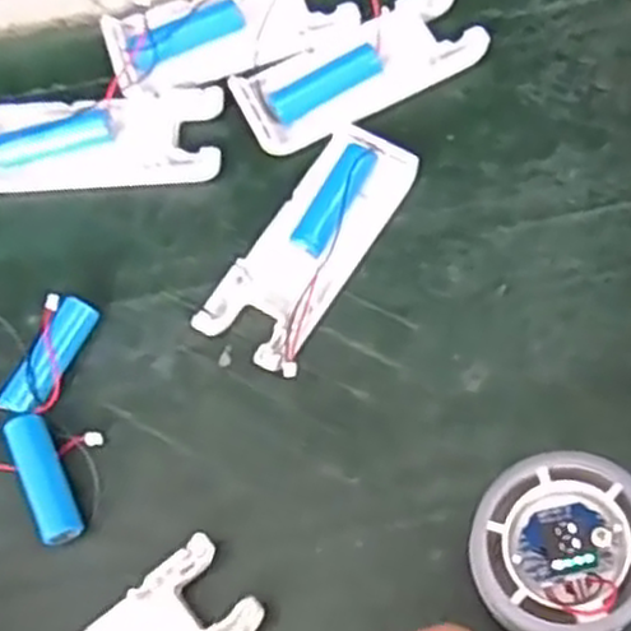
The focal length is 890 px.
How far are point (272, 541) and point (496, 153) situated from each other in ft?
0.60

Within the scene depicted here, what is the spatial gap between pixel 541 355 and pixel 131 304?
166mm

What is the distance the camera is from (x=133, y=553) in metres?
0.34

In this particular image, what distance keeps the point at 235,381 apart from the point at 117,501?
0.06 metres

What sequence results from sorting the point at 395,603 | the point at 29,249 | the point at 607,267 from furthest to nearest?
1. the point at 29,249
2. the point at 607,267
3. the point at 395,603

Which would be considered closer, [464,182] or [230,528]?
[230,528]

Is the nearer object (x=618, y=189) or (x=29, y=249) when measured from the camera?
(x=618, y=189)

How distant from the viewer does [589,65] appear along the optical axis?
384 millimetres

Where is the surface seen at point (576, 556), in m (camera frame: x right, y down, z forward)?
(0.080, 0.074, 0.260)

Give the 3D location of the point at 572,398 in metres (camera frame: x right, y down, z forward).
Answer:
(0.098, 0.031, 0.331)

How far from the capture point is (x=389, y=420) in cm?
34.0

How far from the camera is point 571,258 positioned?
13.87 inches

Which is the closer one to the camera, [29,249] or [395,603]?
[395,603]

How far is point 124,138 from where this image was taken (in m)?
0.40

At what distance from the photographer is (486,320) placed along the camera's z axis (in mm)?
350

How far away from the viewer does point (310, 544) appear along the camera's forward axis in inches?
12.99

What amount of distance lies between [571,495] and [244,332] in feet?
0.51

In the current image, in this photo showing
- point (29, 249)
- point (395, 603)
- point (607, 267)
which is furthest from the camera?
point (29, 249)

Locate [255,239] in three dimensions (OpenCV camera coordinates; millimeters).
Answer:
(-23, -30, 376)

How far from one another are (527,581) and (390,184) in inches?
7.01

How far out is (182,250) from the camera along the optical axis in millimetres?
384

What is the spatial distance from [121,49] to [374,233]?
0.14m

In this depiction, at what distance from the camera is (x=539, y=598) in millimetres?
258
